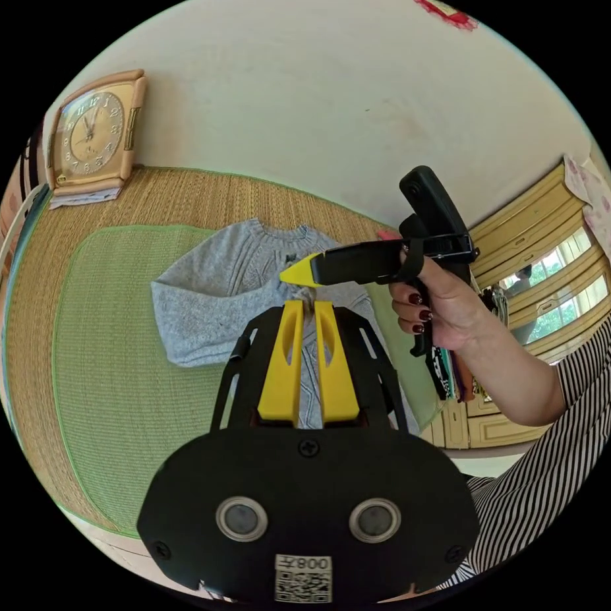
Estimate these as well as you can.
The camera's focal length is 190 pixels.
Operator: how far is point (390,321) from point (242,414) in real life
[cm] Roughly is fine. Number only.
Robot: 63
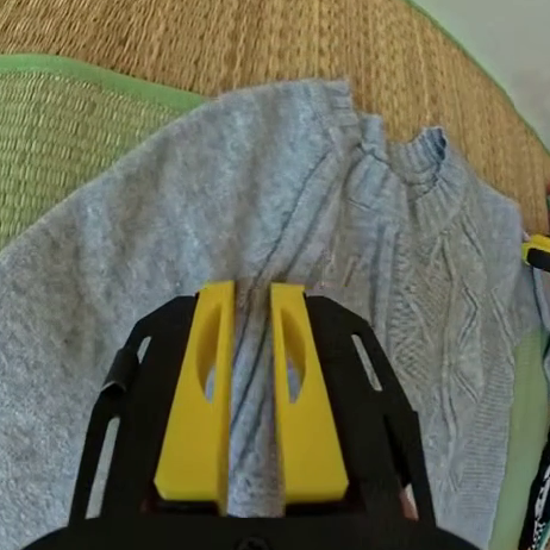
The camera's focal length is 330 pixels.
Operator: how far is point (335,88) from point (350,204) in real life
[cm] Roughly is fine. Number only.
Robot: 9
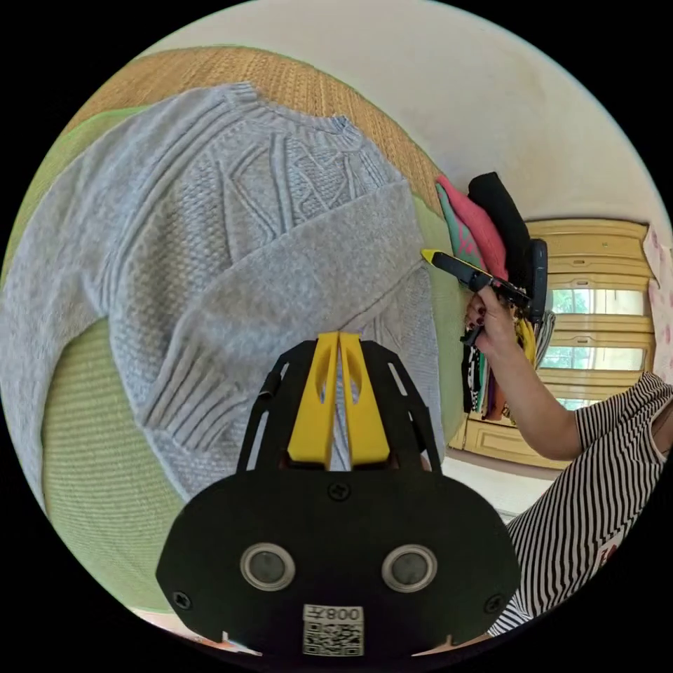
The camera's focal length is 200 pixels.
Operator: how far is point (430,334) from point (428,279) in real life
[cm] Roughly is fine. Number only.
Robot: 11
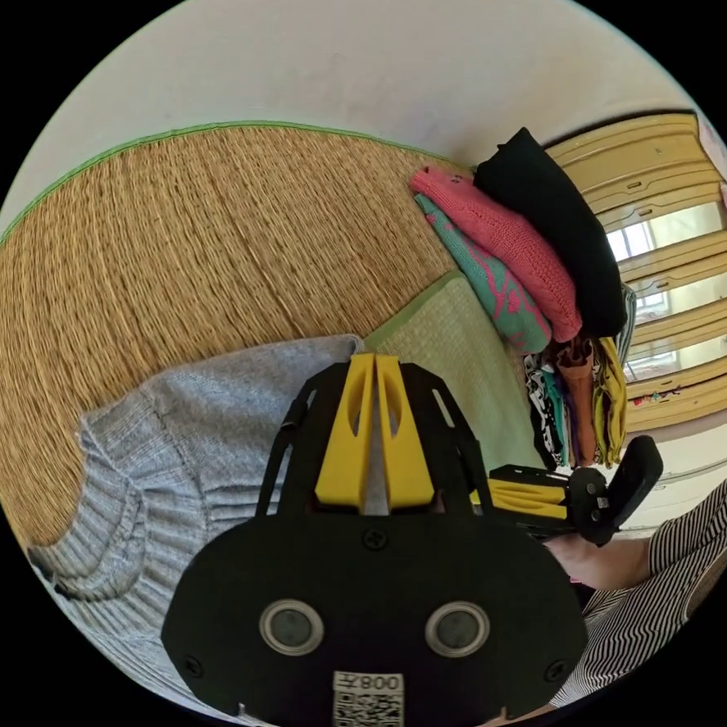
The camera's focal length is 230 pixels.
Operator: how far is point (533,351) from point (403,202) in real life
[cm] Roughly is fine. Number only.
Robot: 35
